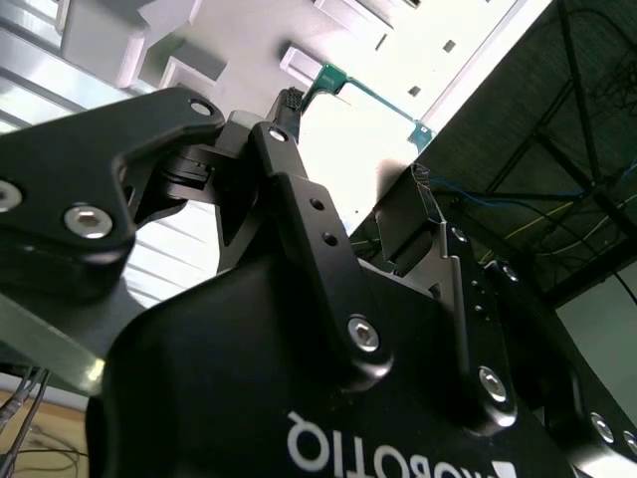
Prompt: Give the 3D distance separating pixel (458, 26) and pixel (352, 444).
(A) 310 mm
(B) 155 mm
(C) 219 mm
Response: (A)

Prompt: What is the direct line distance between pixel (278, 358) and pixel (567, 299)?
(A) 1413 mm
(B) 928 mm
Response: (A)

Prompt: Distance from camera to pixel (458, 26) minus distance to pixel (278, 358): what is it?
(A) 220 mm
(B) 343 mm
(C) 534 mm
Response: (A)

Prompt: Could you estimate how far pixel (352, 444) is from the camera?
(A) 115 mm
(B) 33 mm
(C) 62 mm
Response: (C)

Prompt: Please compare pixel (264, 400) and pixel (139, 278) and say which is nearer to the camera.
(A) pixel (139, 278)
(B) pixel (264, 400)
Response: (B)

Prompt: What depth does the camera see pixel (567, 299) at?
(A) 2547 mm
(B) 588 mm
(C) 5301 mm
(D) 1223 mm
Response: (D)

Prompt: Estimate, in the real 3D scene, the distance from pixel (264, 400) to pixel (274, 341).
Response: 11 mm

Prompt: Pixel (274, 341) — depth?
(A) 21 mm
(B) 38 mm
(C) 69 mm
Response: (C)

